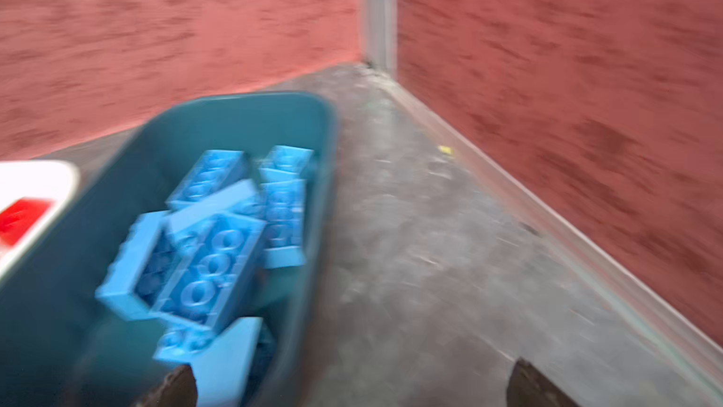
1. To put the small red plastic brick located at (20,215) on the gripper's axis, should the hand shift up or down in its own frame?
It's down.
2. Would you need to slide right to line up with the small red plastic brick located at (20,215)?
No
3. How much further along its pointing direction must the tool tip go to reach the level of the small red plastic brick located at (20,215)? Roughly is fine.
6 in or so.
